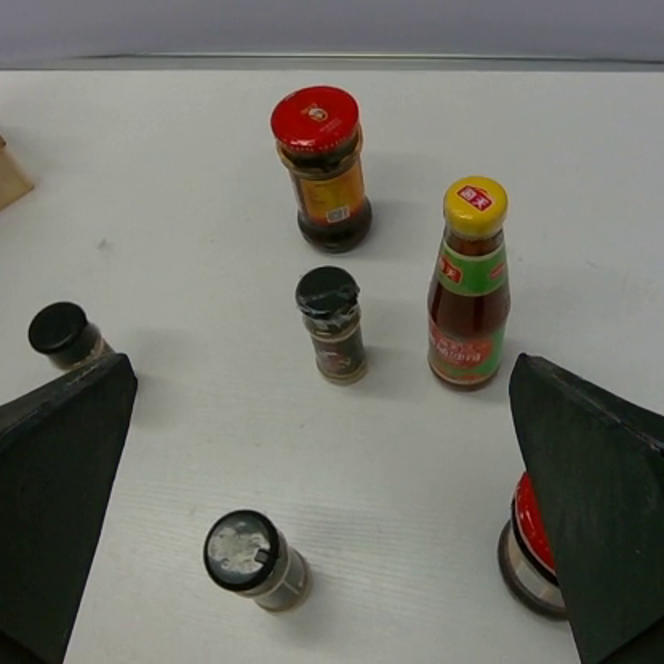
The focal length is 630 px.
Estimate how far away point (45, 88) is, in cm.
76.0
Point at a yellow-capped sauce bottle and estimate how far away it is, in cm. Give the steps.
Location: (471, 300)
Opposite edges: (431, 282), (508, 282)
Span in the image = 508 − 431 = 77 px
True span ≈ 4.5 cm
Distance from the camera = focal length × true span ÷ span in the image = 630 × 4.5 ÷ 77 = 36.8 cm
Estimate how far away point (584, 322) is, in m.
0.481
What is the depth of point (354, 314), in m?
0.415
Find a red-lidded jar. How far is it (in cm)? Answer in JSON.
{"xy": [314, 124], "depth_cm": 45.3}
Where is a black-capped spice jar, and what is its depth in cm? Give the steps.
Location: (328, 292)
Opposite edges: (308, 328), (360, 322)
Span in the image = √((360 − 308)² + (328 − 322)²) = 52 px
True span ≈ 3.5 cm
Distance from the camera = focal length × true span ÷ span in the image = 630 × 3.5 ÷ 52 = 42.4 cm
